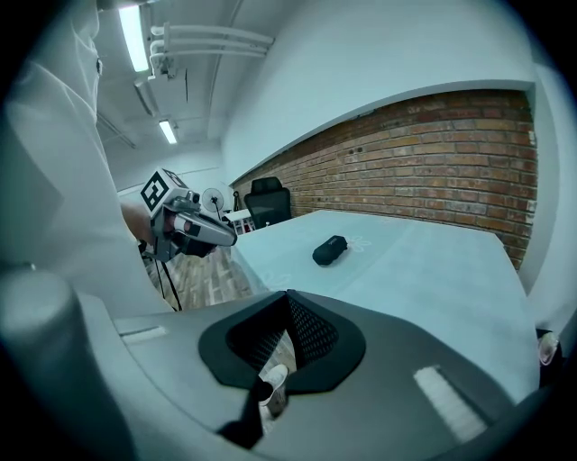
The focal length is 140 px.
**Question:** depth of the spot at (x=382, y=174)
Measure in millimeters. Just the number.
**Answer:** 738

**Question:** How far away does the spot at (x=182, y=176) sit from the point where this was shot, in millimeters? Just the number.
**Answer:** 3455

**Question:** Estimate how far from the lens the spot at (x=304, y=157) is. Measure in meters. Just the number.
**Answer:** 1.283

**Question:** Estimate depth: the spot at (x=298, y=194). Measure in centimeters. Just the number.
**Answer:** 152.6

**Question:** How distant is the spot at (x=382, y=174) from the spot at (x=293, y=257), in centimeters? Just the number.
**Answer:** 76.5

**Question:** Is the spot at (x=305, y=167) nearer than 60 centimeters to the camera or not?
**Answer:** No.

